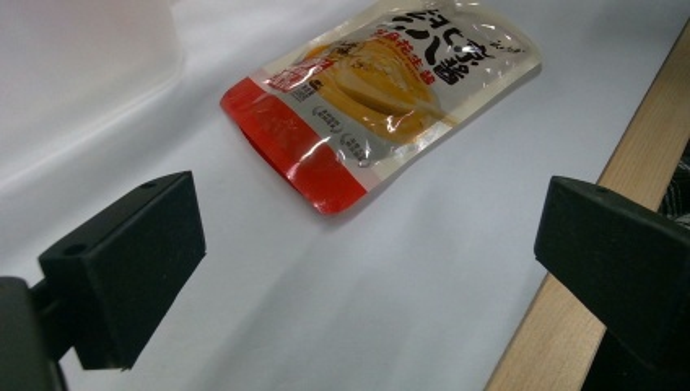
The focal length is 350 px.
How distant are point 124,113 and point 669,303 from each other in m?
0.213

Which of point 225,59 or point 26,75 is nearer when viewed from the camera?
point 26,75

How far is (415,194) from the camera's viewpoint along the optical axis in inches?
6.14

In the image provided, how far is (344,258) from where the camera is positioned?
14.1 centimetres

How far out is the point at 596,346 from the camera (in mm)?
126

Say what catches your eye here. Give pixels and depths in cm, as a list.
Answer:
- yellow pouch (383, 90): 16.3 cm
- white mat (423, 276): 13.8 cm

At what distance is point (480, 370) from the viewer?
4.77 inches

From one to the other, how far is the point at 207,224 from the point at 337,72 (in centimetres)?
9.1

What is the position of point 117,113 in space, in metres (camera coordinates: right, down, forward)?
(-0.114, -0.041, 0.176)

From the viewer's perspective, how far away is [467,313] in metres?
0.131

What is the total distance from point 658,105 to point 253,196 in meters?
0.215

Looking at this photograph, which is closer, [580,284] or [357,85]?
[580,284]

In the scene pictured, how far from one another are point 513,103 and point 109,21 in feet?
0.623

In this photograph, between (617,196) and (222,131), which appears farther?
(222,131)

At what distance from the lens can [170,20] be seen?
16.8 cm

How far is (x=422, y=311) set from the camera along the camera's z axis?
0.429 feet

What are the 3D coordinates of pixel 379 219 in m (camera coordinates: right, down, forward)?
(0.015, 0.010, 0.150)

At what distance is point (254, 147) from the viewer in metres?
0.165
